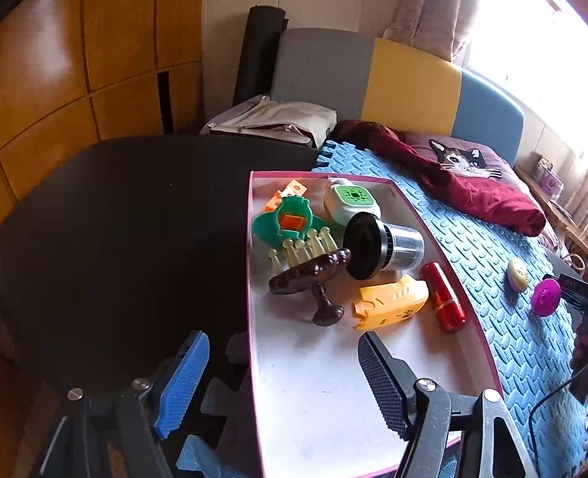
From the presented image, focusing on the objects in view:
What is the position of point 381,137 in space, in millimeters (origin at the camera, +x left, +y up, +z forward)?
(-187, 221, 475)

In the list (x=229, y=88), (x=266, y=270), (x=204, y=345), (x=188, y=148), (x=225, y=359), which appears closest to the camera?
(x=204, y=345)

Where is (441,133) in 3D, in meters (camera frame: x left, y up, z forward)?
(-0.593, 0.441, 0.802)

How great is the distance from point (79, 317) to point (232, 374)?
0.176m

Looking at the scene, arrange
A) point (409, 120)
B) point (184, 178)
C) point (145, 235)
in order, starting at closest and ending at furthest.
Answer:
point (145, 235)
point (184, 178)
point (409, 120)

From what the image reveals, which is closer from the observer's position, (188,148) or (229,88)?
(188,148)

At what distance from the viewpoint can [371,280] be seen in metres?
0.218

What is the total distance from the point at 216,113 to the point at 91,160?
0.977 meters

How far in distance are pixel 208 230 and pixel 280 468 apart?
0.244 metres

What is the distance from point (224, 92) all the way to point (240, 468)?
148.9 cm

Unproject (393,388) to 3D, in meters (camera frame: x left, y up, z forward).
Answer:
(-0.036, -0.051, 0.070)

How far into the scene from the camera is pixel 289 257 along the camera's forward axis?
0.163 meters

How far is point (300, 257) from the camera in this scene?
16.1 cm

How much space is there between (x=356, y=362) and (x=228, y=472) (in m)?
0.120

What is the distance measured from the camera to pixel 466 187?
1.118 feet

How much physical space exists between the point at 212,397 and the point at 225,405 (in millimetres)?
10

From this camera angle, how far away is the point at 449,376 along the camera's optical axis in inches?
5.96

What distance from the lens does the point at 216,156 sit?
413mm

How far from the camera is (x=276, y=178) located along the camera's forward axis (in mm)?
289

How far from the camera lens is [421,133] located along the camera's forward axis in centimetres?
79.4

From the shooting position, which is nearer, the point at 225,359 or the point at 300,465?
the point at 300,465

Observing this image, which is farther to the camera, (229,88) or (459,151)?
(229,88)

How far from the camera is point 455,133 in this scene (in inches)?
30.68
